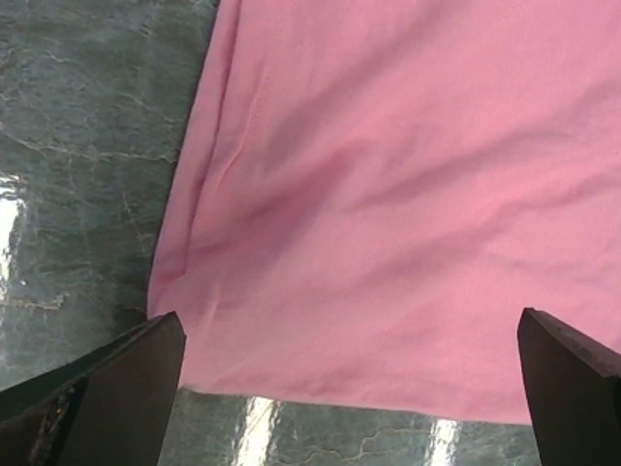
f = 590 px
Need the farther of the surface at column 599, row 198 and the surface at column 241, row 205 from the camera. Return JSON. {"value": "surface at column 599, row 198"}
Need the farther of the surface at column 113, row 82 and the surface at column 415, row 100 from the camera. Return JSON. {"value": "surface at column 415, row 100"}
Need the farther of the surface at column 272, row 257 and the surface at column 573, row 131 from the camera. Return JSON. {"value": "surface at column 573, row 131"}
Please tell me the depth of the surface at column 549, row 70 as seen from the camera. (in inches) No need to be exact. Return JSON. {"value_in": 11}
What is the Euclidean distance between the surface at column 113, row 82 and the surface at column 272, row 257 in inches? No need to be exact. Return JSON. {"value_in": 3}
